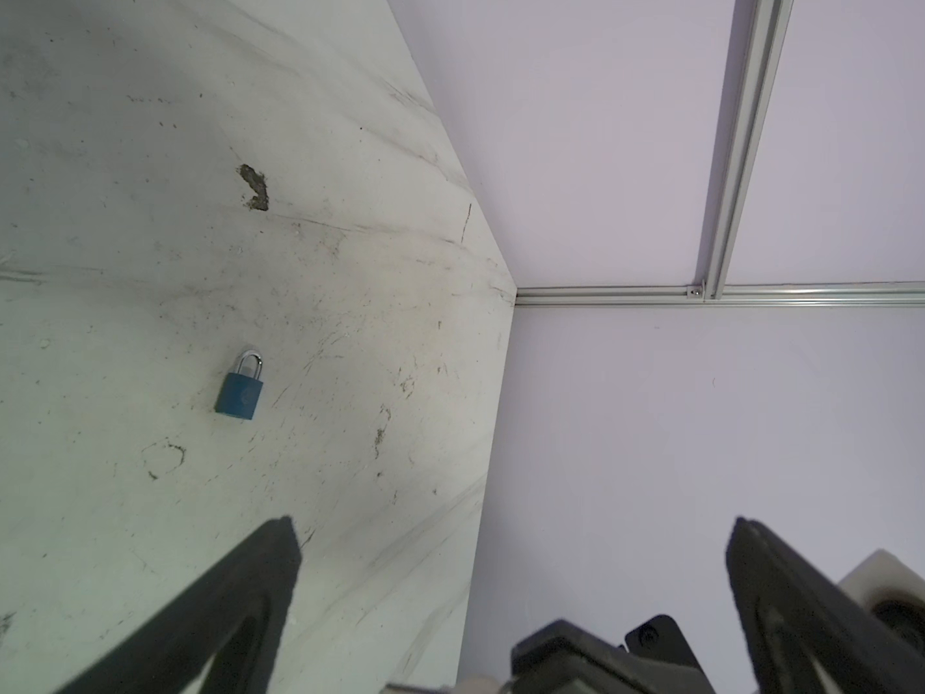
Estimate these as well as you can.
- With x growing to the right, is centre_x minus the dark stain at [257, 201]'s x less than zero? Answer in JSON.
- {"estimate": "no"}
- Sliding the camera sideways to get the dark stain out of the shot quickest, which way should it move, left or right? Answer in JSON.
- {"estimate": "right"}
